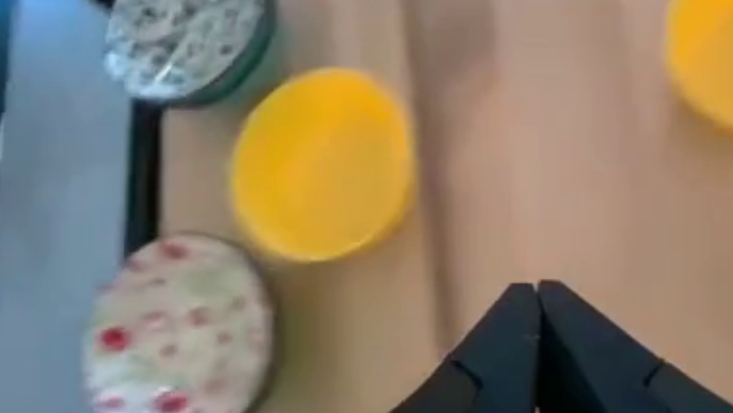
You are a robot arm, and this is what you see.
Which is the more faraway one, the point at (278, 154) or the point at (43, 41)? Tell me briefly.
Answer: the point at (43, 41)
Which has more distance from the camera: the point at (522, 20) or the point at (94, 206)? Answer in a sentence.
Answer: It would be the point at (94, 206).
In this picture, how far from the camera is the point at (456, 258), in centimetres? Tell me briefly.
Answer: About 42.0 cm.
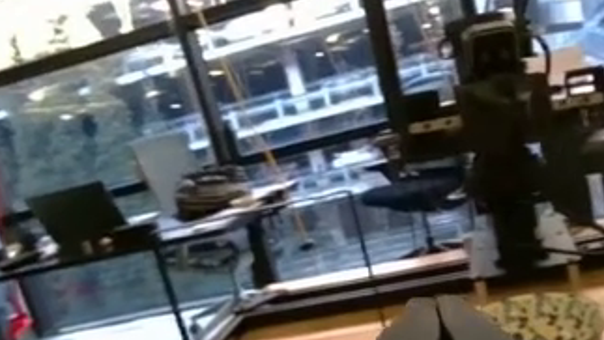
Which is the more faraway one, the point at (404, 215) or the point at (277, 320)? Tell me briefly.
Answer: the point at (404, 215)
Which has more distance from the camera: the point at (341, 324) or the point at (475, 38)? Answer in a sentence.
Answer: It would be the point at (341, 324).
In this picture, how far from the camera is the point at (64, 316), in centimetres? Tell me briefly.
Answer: About 342.6 cm.
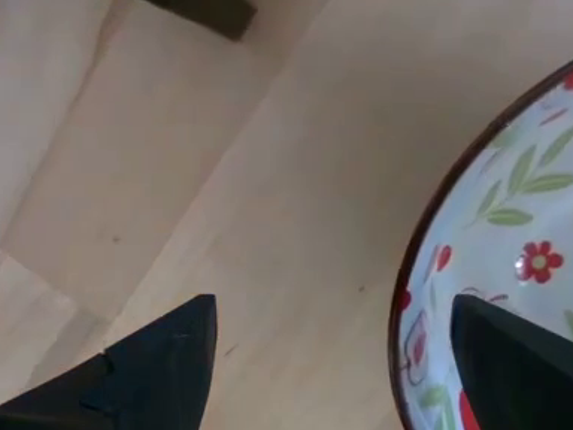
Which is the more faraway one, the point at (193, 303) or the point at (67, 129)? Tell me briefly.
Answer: the point at (67, 129)
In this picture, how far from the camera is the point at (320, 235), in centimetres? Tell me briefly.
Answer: About 14.4 cm.
